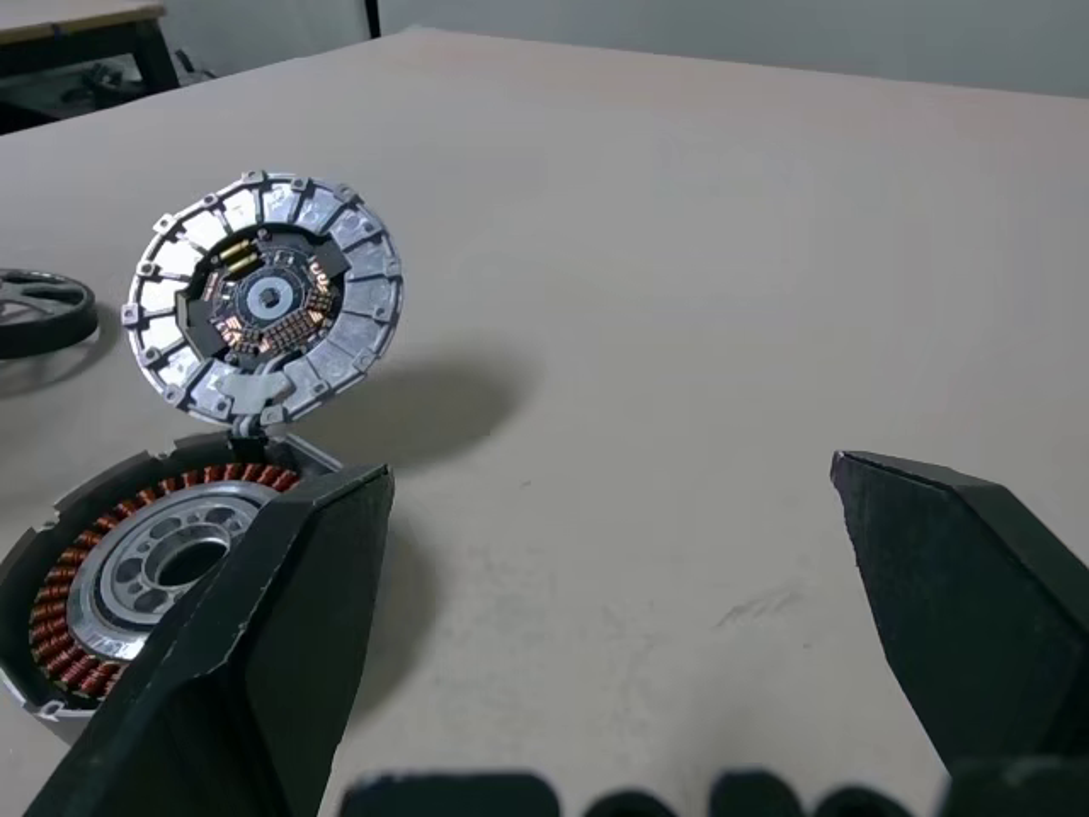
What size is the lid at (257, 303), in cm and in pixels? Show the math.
Physical span: about 8.7 cm
Edges: (140, 364), (386, 236)
Apparent span = sqrt((386 - 140)^2 + (364 - 236)^2) = 277 px
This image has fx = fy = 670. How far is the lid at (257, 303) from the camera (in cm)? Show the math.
Depth = focal length * physical span / apparent span = 670 * 8.7 / 277 = 21.0 cm
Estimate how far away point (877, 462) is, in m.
0.09
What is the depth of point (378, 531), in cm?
9.6
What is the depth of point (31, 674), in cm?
15.4
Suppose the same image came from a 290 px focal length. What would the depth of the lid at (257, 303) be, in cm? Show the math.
Depth = focal length * physical span / apparent span = 290 * 8.7 / 277 = 9.1 cm
